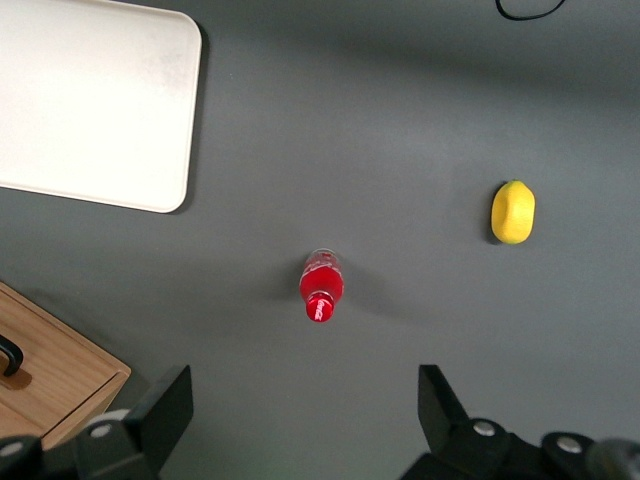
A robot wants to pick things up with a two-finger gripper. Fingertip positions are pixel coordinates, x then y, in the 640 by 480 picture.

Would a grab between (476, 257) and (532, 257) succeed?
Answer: No

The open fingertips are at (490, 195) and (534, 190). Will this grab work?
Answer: Yes

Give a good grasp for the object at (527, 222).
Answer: [[484, 207], [536, 216]]

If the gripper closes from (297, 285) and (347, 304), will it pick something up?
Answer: Yes

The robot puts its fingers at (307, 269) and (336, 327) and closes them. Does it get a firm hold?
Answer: Yes

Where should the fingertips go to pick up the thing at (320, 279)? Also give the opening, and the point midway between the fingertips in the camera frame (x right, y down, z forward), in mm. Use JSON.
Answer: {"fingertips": [[289, 305], [348, 283]], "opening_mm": 67, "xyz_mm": [-6, 58, 411]}

